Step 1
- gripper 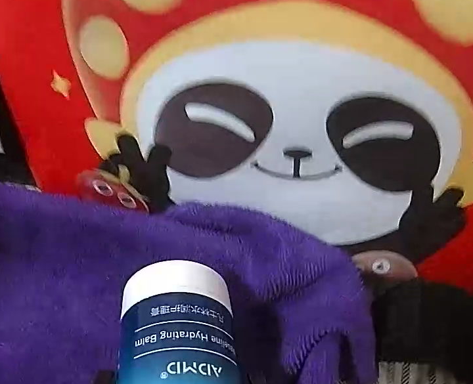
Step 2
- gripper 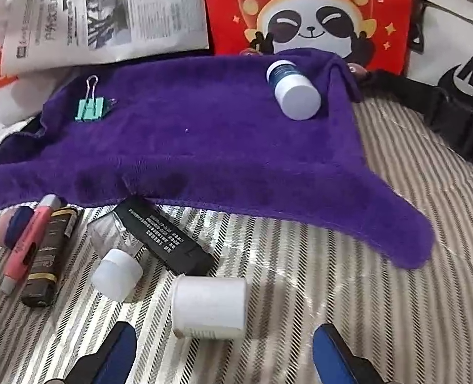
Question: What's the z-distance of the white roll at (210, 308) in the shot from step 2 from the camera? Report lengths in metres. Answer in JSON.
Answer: {"answer_m": 0.116}

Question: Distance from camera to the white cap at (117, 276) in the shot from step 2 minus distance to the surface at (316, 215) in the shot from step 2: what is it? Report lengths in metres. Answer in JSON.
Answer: {"answer_m": -0.027}

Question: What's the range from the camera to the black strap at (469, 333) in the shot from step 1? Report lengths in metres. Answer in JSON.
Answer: {"answer_m": 0.146}

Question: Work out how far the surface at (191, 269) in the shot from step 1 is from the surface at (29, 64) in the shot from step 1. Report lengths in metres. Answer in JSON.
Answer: {"answer_m": 0.090}

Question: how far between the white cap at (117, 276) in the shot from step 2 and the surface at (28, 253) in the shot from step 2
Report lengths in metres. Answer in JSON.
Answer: {"answer_m": 0.090}

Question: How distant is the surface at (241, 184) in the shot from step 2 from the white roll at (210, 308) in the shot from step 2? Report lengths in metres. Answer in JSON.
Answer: {"answer_m": 0.077}

